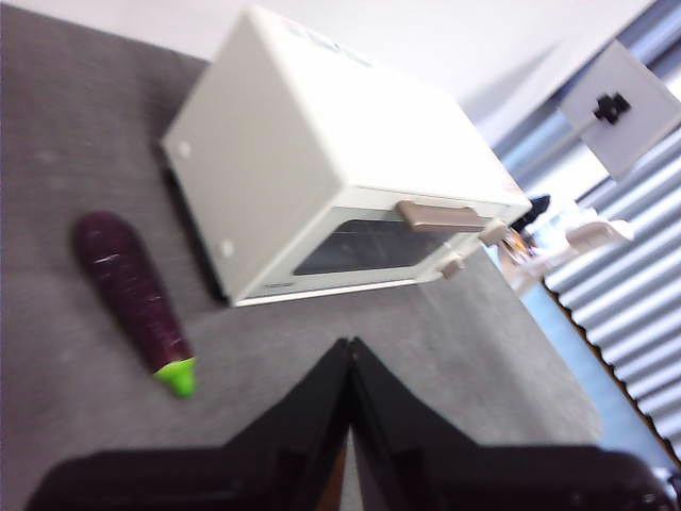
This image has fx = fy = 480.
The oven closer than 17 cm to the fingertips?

no

